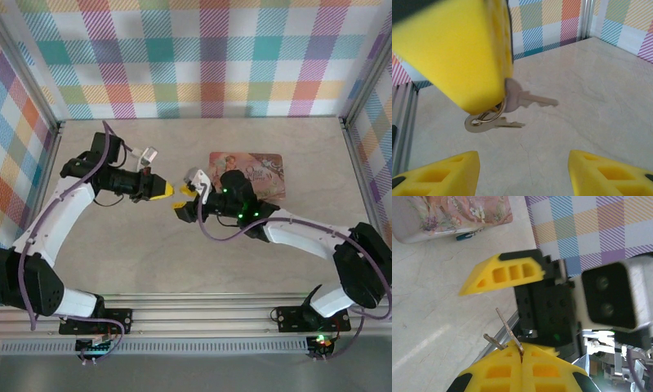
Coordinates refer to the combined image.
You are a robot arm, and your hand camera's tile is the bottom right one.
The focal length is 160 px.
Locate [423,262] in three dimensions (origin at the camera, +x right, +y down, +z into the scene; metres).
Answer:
(-0.178, -0.058, 0.291)

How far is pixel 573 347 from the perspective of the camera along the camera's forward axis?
14.1 cm

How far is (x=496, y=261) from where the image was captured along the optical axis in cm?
11.5

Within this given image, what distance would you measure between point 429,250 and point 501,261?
0.250m

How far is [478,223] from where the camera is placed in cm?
29.6

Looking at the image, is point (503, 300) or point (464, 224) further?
point (503, 300)

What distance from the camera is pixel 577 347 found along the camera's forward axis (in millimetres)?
149

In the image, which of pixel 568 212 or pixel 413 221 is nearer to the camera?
pixel 413 221

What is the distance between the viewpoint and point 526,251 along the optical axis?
0.125m

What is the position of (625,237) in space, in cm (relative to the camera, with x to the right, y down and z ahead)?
(41.4, -22.2, 62.0)

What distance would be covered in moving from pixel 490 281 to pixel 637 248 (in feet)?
2.358

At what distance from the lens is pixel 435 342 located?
11.99 inches

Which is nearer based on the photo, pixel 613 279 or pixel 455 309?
pixel 613 279

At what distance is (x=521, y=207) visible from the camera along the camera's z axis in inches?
24.12

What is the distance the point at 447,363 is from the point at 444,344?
0.041 meters

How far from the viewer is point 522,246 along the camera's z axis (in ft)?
2.002

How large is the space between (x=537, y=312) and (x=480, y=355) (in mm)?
295

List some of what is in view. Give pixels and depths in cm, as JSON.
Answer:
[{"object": "padlock", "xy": [468, 235], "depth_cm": 32.5}]
